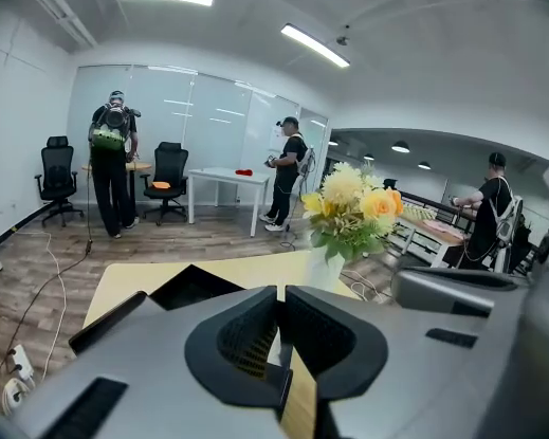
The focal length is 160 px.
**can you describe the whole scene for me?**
it's an indoor workspace with a wood-look floor, pale walls and frosted glass panels, seen past a dark gripper. three people in dark clothes and headgear are standing at separate tables, each with gear on their back. a vase of yellow and orange flowers sits on a pale table up close, and cables run along the floor on the left.

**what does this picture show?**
a wide-angle view from a gripper of a bright room where people wearing backpack-like gear stand at different tables.

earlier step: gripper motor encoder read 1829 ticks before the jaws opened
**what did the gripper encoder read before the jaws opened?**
1829 ticks

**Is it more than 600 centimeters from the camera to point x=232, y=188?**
no

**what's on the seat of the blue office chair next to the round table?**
the chair is black, with something orange on it

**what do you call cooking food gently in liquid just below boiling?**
simmering

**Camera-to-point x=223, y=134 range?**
about 252 centimeters

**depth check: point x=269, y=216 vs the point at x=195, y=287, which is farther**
point x=269, y=216

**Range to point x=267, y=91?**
about 253 centimeters

